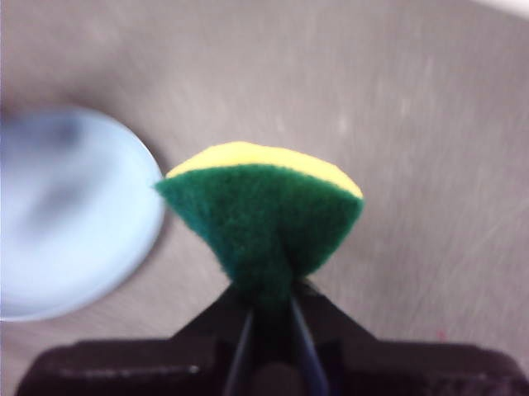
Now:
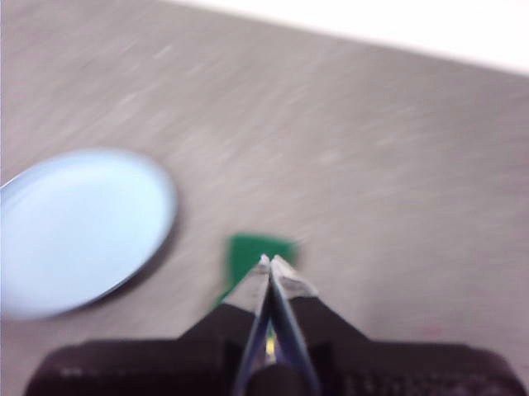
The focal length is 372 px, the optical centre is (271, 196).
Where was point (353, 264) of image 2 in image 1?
[363, 259]
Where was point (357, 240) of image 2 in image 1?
[368, 231]
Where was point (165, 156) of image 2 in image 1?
[150, 114]
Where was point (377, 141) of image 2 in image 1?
[395, 104]
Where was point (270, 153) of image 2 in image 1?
[274, 116]
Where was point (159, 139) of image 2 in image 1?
[141, 90]
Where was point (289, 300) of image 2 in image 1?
on the gripper
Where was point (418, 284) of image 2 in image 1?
[428, 283]
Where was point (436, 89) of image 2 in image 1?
[463, 35]
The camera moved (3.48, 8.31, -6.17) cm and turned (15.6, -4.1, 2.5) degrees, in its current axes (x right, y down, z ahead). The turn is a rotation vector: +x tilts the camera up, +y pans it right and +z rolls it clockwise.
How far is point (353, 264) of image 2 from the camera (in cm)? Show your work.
In image 1: (363, 259)
Lens distortion: small
With the camera's turn undone = (363, 259) rotated by (-15.6, 4.1, -2.5) degrees = (407, 369)
Disparity in y = 369 - 264 = 105 px
Pixels from centre = 369 - 196 = 173 px
Depth = (focal length × move down - pixels from centre × move ahead) / disparity = (372 × 8.31 - 173 × (-6.17)) / 105 = (3091.32 - (-1067.41)) / 105 = 4158.73 / 105 = 39.6 cm
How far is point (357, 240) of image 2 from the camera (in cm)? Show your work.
In image 1: (368, 231)
Lens distortion: small
With the camera's turn undone = (368, 231) rotated by (-15.6, 4.1, -2.5) degrees = (409, 335)
Disparity in y = 335 - 240 = 95 px
Pixels from centre = 335 - 196 = 139 px
Depth = (focal length × move down - pixels from centre × move ahead) / disparity = (372 × 8.31 - 139 × (-6.17)) / 95 = (3091.32 - (-857.63)) / 95 = 3948.95 / 95 = 41.6 cm
